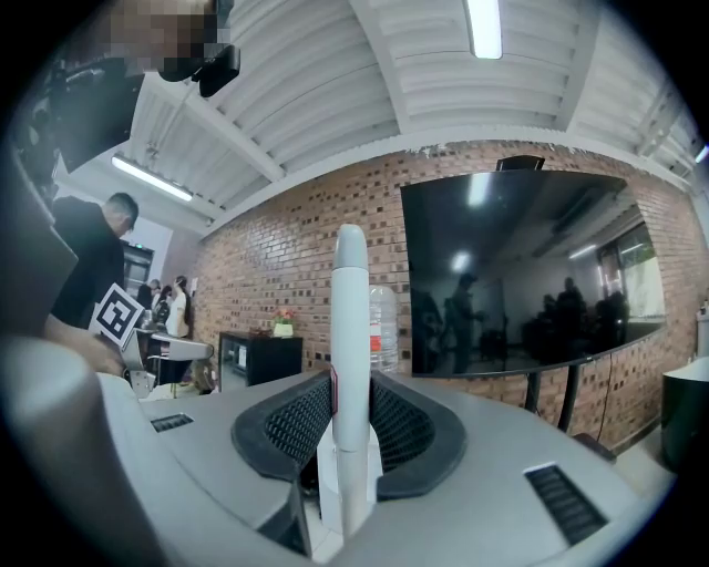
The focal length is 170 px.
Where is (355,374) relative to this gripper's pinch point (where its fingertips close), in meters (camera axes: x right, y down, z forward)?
(0.007, -0.001, -0.020)

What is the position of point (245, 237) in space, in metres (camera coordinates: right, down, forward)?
(-1.289, -0.521, 1.741)

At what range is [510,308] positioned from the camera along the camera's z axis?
0.40 meters

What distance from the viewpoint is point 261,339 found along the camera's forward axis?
2.643 feet

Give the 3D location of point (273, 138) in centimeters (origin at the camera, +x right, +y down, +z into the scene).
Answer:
(-89.7, -156.7, 140.2)

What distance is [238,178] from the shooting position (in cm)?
186.3

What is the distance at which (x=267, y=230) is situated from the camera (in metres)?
1.58

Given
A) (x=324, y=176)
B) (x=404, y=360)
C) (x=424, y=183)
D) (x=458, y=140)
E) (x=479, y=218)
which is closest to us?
(x=479, y=218)

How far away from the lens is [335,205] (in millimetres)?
1288

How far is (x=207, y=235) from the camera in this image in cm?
238.8

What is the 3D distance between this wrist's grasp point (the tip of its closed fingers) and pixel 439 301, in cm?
48.1

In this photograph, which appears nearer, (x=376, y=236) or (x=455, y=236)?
(x=455, y=236)

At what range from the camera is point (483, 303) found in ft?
1.45

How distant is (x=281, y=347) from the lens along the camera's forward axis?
3.024 feet

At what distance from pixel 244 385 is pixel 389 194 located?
1.50 m

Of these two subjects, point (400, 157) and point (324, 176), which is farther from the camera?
point (324, 176)

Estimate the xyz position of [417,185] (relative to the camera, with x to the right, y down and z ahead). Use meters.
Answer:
(0.255, -0.396, 0.612)

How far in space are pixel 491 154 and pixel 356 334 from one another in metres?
1.62

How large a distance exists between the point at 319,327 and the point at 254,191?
2324 mm

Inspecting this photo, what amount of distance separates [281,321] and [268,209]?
130.9 cm

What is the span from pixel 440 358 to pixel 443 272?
272mm

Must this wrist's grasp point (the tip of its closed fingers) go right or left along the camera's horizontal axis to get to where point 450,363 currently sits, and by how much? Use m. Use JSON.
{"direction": "right", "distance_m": 0.301}

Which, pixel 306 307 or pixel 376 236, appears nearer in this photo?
pixel 376 236

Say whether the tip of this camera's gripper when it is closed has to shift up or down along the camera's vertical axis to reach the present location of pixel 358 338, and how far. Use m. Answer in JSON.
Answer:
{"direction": "up", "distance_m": 0.021}

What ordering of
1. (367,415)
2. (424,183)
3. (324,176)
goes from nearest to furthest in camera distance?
(367,415) → (424,183) → (324,176)

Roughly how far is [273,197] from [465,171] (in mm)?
1893

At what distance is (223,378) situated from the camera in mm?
798
